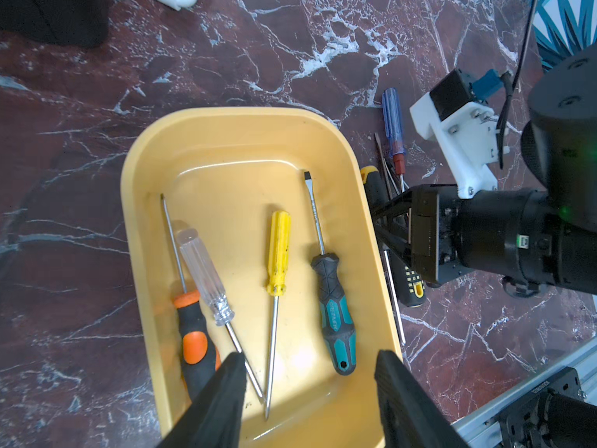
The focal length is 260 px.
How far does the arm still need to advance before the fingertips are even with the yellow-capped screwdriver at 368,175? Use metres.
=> ~0.216 m.
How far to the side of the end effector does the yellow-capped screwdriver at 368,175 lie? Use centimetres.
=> 6.6 cm to the right.
